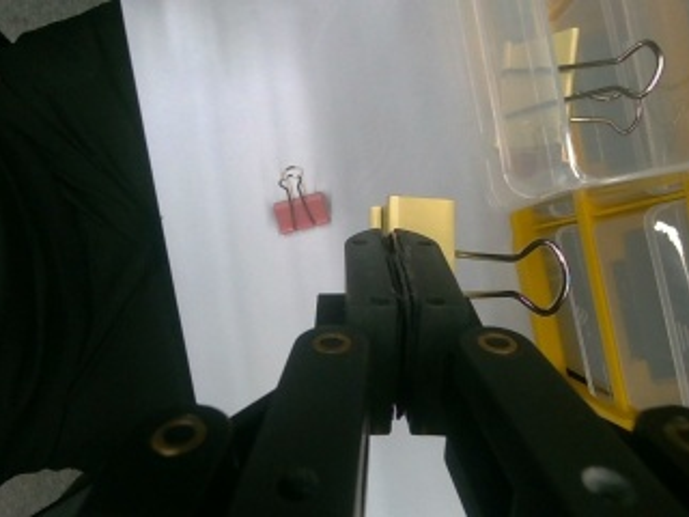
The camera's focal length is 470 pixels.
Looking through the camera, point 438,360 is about 86 millimetres away.
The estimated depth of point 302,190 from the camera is 402 millimetres.
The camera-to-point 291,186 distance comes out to 402 millimetres.
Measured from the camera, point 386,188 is 400 millimetres away.
